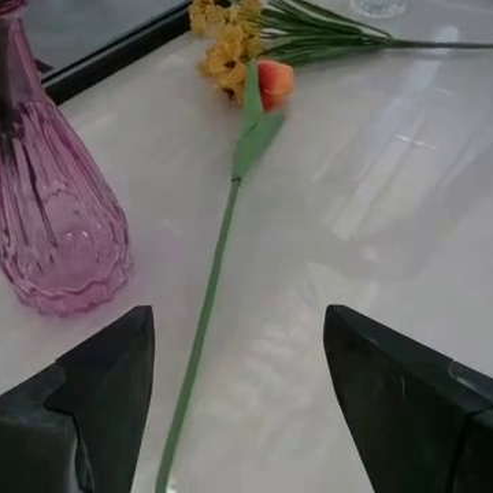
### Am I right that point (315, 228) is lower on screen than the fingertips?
No.

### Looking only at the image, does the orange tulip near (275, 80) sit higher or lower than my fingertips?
In the image, the orange tulip near (275, 80) appears higher than the fingertips.

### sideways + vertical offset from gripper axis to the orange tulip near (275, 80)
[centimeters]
The gripper should go 4.8 centimeters right and 6.3 centimeters up.

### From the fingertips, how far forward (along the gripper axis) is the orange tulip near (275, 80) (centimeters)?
26.6 centimeters forward.

